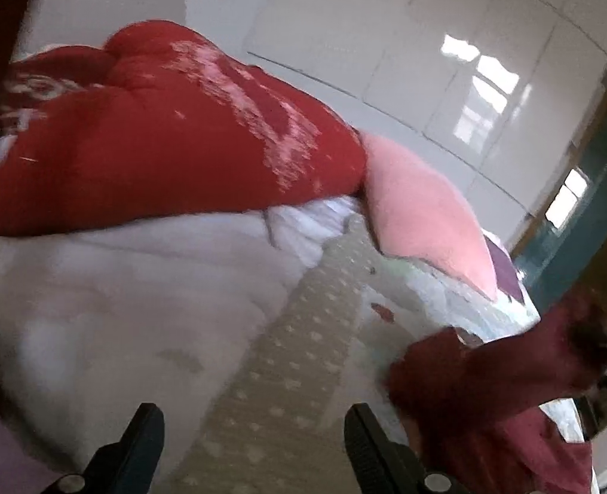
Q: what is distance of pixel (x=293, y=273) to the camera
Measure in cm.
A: 50.2 cm.
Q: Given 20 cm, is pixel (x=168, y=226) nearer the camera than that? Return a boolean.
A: False
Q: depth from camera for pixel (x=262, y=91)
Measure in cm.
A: The depth is 67.1 cm.
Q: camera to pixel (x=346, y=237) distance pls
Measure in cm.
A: Maybe 71.7 cm.
